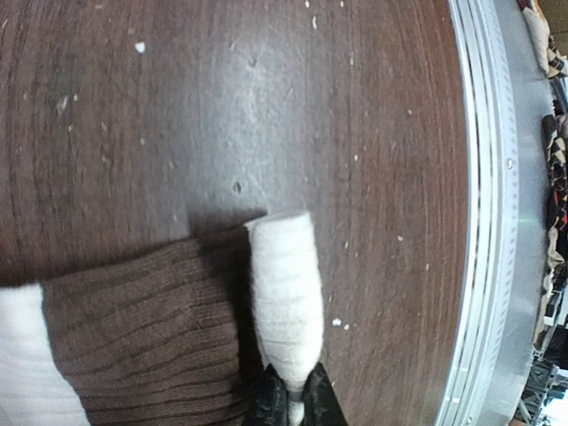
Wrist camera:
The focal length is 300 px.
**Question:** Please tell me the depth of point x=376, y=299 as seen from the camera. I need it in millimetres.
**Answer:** 133 mm

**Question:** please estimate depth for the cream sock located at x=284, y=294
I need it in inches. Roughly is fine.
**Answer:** 3 in

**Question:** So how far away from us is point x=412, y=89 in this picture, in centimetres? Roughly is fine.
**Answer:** 14 cm

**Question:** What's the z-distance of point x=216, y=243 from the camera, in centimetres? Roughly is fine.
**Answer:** 9 cm

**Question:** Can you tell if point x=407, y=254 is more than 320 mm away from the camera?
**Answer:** nope

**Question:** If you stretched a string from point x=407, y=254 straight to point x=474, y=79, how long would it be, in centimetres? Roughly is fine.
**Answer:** 16 cm

